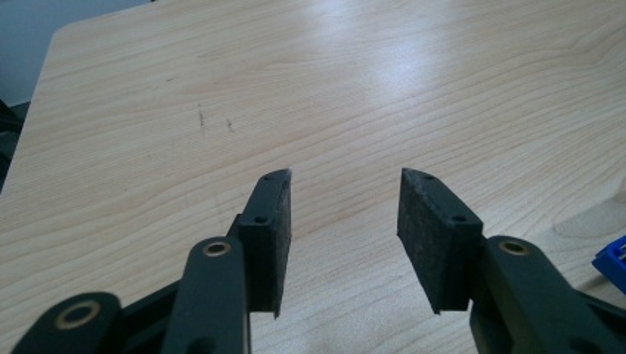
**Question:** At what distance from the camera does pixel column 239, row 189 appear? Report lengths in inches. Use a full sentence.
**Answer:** The distance from the camera to pixel column 239, row 189 is 8.2 in.

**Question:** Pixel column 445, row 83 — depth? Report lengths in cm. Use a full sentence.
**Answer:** Pixel column 445, row 83 appears at a camera distance of 25.4 cm.

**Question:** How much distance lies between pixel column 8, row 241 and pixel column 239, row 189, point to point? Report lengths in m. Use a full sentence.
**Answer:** The segment joining pixel column 8, row 241 and pixel column 239, row 189 has a length of 0.149 m.

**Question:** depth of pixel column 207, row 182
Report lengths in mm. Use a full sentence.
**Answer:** The z-distance from the camera to pixel column 207, row 182 is 215 mm.

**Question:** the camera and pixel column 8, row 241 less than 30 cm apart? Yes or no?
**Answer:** yes

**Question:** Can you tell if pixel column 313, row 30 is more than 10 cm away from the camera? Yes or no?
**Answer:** yes

